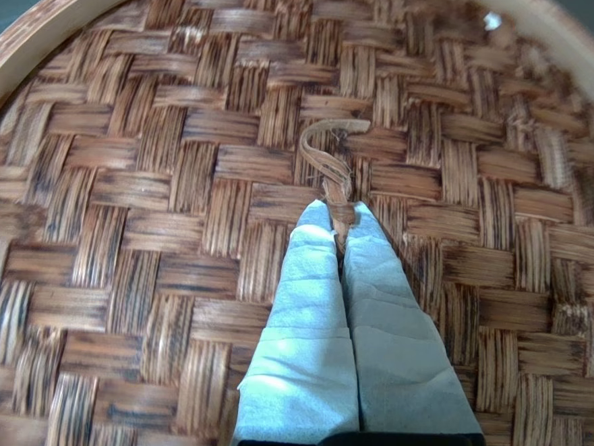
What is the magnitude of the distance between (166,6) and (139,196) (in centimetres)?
7.7

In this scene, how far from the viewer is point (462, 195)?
0.150 m

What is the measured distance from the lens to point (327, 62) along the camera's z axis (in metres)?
0.165

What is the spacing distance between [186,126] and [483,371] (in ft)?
0.419

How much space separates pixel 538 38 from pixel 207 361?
6.72 inches

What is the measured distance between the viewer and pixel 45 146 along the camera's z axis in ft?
0.509

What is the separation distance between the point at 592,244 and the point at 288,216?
4.05 inches

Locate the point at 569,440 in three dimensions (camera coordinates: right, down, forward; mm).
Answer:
(84, 67, 132)

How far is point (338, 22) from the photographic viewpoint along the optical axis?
0.555 ft

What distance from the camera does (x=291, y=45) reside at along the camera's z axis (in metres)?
0.166

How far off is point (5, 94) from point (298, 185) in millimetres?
112

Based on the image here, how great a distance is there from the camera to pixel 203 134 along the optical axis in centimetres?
15.6

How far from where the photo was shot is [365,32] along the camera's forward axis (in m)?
0.169

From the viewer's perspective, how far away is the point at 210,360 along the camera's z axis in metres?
0.139

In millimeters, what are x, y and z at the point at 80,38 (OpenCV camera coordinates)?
(-82, -70, 167)

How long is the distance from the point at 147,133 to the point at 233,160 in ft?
0.106

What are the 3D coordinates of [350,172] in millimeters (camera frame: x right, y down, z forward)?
(18, -17, 151)

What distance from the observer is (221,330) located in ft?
0.461
